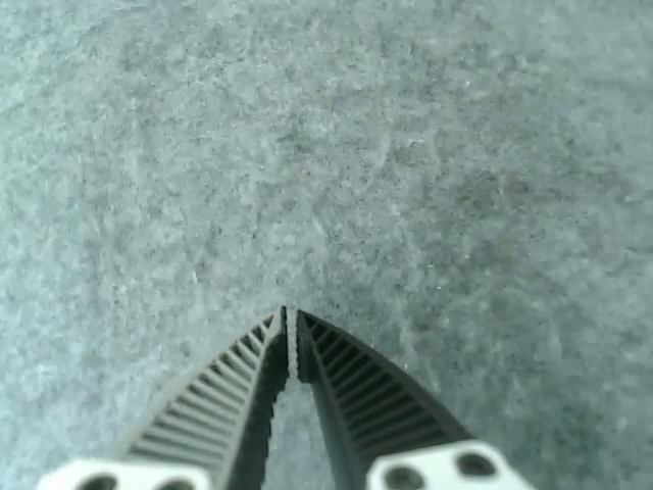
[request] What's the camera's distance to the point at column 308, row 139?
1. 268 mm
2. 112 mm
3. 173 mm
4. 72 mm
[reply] 3.
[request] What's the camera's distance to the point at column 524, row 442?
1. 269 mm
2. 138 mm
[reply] 2.
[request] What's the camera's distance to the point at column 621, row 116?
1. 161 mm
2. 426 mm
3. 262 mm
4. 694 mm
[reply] 1.
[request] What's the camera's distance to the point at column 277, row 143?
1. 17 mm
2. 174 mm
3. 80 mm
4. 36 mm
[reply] 2.
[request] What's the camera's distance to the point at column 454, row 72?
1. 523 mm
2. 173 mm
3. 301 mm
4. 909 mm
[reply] 2.
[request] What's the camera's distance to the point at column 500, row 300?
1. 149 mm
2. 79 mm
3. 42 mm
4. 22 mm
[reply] 1.
